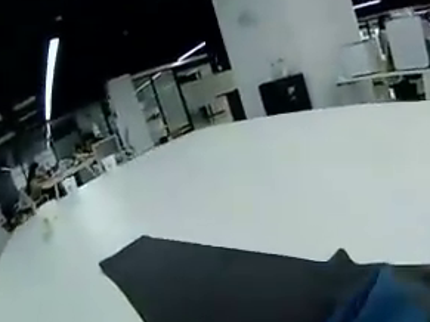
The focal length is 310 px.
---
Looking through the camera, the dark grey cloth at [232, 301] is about 23 cm away.
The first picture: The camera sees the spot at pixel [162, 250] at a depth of 38 cm.
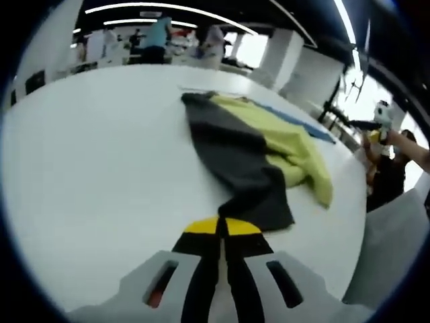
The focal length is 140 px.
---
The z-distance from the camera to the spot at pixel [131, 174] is 13 cm.
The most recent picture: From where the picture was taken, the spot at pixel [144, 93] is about 30 cm away.
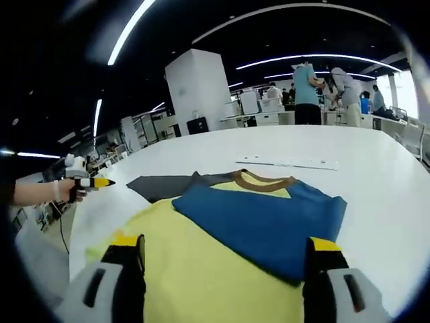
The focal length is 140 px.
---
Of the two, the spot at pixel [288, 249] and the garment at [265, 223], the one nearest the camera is the spot at pixel [288, 249].
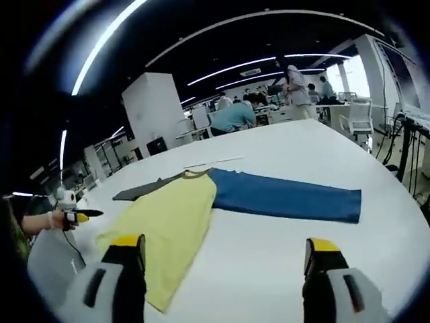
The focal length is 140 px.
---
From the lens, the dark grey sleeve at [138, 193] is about 53 cm away.
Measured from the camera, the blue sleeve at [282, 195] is 27 cm away.
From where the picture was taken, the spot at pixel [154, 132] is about 272 cm away.
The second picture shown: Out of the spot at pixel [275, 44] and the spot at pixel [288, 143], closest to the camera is the spot at pixel [288, 143].
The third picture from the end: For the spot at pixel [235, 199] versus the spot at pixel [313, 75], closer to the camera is the spot at pixel [235, 199].
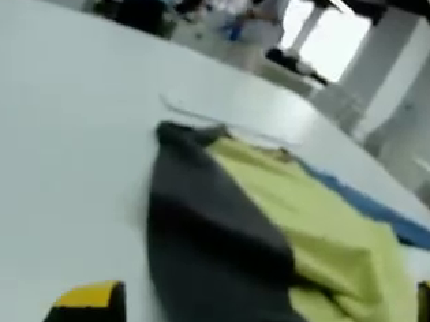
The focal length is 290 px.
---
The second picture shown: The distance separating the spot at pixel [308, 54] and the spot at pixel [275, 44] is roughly 120 cm.
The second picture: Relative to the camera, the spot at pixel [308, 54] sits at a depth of 303 cm.
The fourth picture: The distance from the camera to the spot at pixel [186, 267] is 18 cm.
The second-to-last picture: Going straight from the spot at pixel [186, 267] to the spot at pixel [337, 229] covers 24 cm.
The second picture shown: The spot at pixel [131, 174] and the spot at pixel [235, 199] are 11 cm apart.
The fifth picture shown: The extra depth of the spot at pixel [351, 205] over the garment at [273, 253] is 20 cm.
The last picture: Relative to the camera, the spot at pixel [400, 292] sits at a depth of 19 cm.
